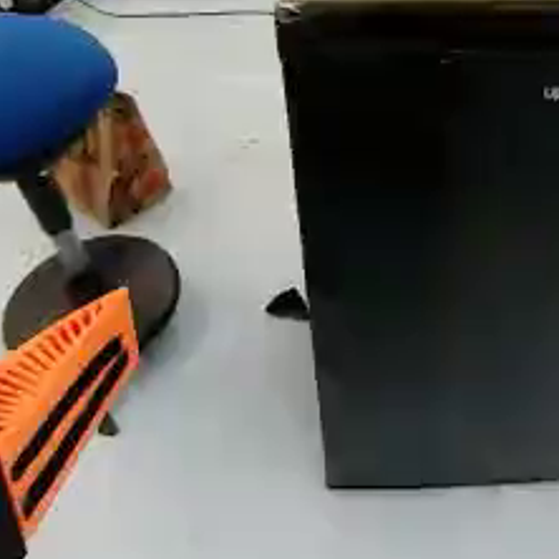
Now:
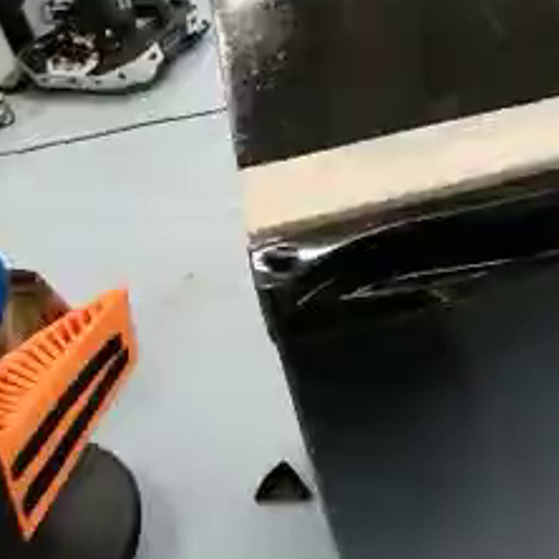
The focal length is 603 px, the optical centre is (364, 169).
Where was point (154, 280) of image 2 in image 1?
[221, 139]
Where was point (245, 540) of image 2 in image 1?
[252, 338]
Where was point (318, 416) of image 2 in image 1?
[304, 129]
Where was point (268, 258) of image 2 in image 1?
[284, 10]
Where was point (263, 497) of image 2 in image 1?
[272, 310]
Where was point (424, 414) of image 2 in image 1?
[370, 149]
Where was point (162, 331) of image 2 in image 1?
[219, 177]
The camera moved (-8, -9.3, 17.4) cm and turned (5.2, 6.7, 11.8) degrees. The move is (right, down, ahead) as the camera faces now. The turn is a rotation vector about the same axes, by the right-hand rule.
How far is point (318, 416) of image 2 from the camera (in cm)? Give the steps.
In image 1: (304, 129)
Lens distortion: small
Corrected for the turn = (304, 129) rotated by (-5.2, -6.7, -11.8) degrees = (231, 204)
Parallax in y = 204 - 416 = -212 px
Pixels from centre = 204 - 169 = 35 px
Depth = (focal length × move down - pixels from centre × move ahead) / parallax = (603 × (-9.3) - 35 × 17.4) / (-212) = (-5607.9 - 609) / (-212) = -6216.9 / (-212) = 29.3 cm
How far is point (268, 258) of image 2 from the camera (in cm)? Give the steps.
In image 1: (284, 10)
Lens distortion: small
Corrected for the turn = (284, 10) rotated by (-5.2, -6.7, -11.8) degrees = (188, 91)
Parallax in y = 91 - 258 = -167 px
Pixels from centre = 91 - 169 = -78 px
Depth = (focal length × move down - pixels from centre × move ahead) / parallax = (603 × (-9.3) - (-78) × 17.4) / (-167) = (-5607.9 - (-1357.2)) / (-167) = -4250.7 / (-167) = 25.5 cm
